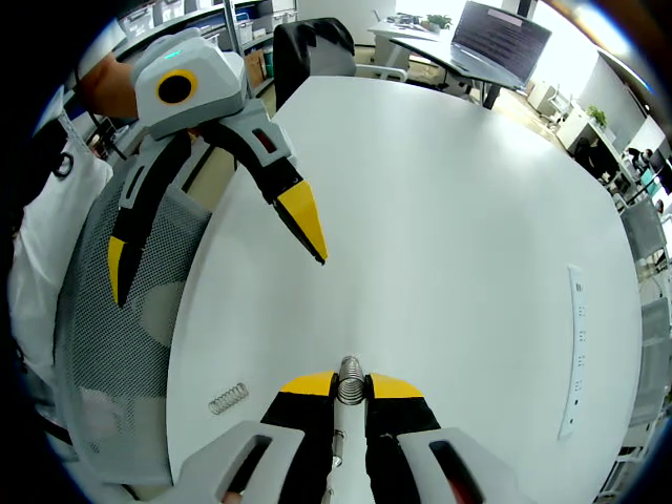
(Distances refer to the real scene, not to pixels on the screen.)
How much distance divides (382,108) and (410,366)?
0.428 m

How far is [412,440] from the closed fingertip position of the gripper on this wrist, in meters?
0.079

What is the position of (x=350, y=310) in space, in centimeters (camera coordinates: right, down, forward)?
(0.4, 4.2, 21.8)

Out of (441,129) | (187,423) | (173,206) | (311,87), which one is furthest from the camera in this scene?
(311,87)

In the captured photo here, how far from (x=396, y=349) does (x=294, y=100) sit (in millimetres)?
482

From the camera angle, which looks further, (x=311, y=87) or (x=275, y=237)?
(x=311, y=87)

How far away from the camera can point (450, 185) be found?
27.6cm

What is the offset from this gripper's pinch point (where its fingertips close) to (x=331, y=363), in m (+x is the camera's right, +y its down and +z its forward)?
(-0.018, 0.030, 0.074)

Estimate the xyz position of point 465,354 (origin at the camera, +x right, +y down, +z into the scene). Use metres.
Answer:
(0.127, 0.092, 0.201)

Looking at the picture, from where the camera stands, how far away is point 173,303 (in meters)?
0.235

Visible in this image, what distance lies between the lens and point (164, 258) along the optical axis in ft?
0.733

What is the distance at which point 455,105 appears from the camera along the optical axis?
372 mm

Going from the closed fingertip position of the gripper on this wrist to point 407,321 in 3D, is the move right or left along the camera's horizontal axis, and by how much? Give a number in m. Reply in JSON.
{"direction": "right", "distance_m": 0.058}

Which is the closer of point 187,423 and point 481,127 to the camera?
point 187,423

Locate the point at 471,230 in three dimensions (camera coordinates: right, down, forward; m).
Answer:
(0.161, -0.048, 0.251)

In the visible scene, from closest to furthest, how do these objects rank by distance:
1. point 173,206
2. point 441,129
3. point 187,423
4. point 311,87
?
point 187,423
point 173,206
point 441,129
point 311,87

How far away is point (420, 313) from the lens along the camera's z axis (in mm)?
217

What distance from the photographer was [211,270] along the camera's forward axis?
23.0 centimetres

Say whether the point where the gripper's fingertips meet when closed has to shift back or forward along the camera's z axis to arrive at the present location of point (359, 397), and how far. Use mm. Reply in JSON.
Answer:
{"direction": "back", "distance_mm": 27}

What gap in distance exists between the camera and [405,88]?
387 millimetres

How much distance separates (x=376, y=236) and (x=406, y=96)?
14.93 inches

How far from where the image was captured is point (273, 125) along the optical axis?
12.2cm

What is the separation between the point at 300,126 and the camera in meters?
0.320

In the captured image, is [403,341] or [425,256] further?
[425,256]

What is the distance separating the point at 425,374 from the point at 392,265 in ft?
0.393

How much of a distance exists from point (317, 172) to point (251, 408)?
0.968ft

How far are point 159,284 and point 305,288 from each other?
8.05 inches
